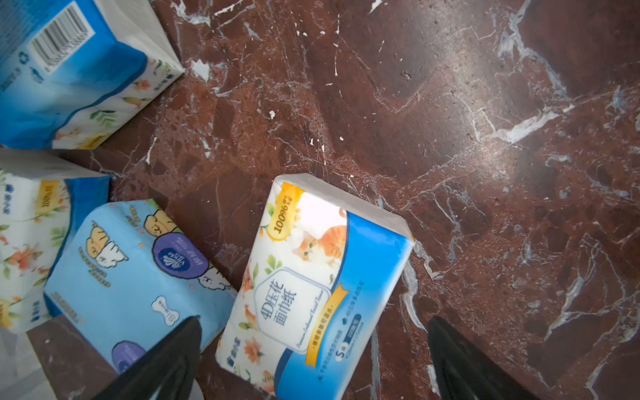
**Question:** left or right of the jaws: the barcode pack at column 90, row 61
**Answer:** left

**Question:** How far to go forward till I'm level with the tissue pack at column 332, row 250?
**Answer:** 39 mm

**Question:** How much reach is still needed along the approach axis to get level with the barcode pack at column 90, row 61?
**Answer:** 111 mm

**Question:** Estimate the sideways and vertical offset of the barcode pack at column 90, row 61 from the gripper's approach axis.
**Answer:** left 153 mm, then up 97 mm

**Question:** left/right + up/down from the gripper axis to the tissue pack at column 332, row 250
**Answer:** right 8 mm, then up 6 mm

